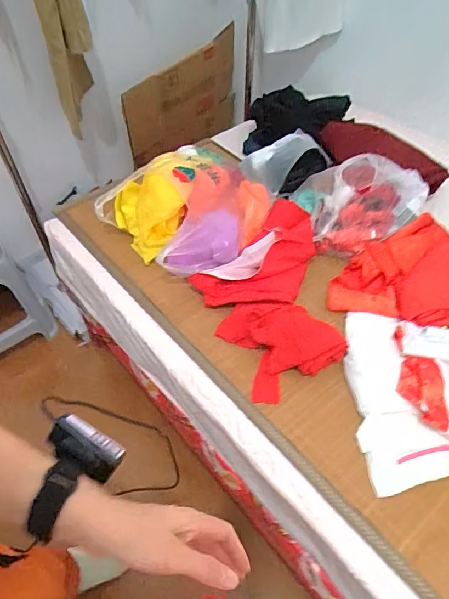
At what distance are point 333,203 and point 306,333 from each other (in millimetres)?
375

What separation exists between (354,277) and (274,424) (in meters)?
0.413

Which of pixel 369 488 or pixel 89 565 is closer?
pixel 369 488

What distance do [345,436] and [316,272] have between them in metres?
0.394

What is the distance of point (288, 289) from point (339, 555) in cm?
51.8

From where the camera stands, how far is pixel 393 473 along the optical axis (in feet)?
2.425

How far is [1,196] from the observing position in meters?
1.499

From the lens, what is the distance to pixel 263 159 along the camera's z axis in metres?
1.180

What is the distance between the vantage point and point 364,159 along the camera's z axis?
3.361ft

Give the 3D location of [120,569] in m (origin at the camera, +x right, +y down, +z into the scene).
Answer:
(-0.291, 0.757, 1.119)

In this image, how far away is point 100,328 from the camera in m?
1.187

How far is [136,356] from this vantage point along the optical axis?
41.11 inches

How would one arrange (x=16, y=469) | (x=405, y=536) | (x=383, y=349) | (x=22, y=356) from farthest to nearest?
1. (x=22, y=356)
2. (x=383, y=349)
3. (x=405, y=536)
4. (x=16, y=469)

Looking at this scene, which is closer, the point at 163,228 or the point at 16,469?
the point at 16,469

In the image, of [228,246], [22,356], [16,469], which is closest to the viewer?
[16,469]

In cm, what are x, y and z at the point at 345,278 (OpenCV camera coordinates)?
(28.1, -4.7, 100.8)

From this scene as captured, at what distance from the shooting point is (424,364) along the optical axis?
80.6 cm

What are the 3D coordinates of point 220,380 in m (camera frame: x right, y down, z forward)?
(-0.010, 0.165, 0.840)

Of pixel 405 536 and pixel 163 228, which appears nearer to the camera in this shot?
pixel 405 536

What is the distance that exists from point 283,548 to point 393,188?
2.753ft

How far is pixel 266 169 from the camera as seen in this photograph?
3.856ft

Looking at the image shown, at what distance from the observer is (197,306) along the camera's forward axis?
965 millimetres

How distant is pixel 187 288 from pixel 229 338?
0.168m
